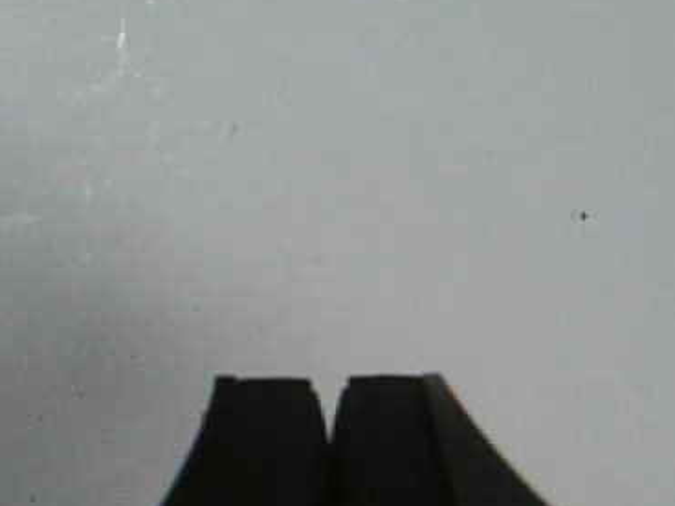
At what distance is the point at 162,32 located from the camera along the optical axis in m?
0.365

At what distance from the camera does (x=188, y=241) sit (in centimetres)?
34.1

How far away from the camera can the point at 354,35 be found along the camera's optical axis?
38.4 centimetres

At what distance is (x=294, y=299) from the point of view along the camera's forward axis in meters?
0.343

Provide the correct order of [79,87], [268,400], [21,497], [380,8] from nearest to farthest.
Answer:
[268,400]
[21,497]
[79,87]
[380,8]

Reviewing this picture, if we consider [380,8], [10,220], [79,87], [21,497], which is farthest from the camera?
[380,8]

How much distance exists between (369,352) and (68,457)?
4.46 inches

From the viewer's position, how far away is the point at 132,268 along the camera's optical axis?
1.093 ft

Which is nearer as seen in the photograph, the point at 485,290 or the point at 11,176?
the point at 11,176

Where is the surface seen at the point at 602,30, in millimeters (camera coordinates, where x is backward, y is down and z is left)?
(-414, -102, -121)

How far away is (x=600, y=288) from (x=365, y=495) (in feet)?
0.987

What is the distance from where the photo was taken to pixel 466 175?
376 mm

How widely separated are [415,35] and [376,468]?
0.319m

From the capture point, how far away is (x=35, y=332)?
12.56 inches

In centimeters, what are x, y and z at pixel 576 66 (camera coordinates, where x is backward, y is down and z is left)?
(-40.4, -8.3, -10.7)

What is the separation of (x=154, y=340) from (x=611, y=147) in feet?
0.696

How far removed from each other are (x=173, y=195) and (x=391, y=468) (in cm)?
26.3

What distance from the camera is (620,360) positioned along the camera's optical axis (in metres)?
0.366

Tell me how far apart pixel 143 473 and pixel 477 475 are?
9.54 inches

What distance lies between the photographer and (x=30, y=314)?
320mm

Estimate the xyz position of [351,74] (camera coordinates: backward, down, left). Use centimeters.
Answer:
(-37.8, -7.6, -0.6)
